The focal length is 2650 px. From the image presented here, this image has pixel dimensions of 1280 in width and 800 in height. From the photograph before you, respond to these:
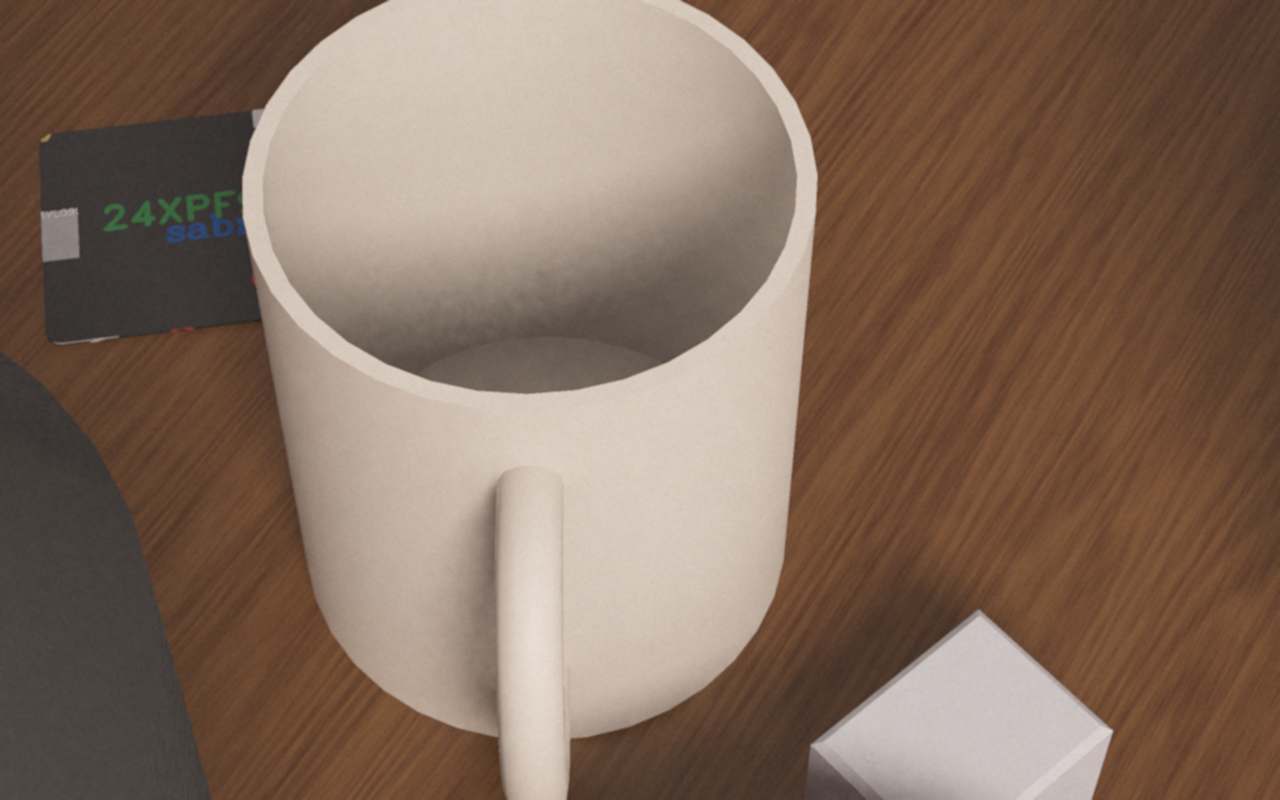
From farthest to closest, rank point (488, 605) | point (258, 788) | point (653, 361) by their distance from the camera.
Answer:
1. point (653, 361)
2. point (258, 788)
3. point (488, 605)

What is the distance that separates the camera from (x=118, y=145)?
0.538 m

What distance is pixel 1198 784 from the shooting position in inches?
17.98

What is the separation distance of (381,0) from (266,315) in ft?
0.568

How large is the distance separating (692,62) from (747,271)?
0.140ft

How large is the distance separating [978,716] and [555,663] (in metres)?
0.085

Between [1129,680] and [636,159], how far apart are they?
0.126 metres

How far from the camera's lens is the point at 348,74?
0.427 metres

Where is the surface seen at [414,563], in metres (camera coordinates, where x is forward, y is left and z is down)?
(0.422, 0.036, 0.026)

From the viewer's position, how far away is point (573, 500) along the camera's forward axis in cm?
40.0

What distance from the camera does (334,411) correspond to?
1.311 feet

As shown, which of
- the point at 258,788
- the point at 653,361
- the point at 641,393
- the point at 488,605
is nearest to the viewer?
the point at 641,393

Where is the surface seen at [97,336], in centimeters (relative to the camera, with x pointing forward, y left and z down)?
(51.0, 10.4, -1.2)

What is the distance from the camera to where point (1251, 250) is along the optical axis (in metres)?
0.525

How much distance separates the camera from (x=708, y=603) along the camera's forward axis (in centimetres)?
44.4

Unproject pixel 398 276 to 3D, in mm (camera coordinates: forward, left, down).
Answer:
(476, 43, -22)

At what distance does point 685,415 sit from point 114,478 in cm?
14.5

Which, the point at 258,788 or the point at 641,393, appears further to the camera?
the point at 258,788

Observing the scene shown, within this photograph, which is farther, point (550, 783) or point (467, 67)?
point (467, 67)

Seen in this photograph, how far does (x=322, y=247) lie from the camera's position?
17.64 inches

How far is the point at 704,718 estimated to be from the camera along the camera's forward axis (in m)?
0.464

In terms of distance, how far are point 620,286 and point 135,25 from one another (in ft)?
0.447
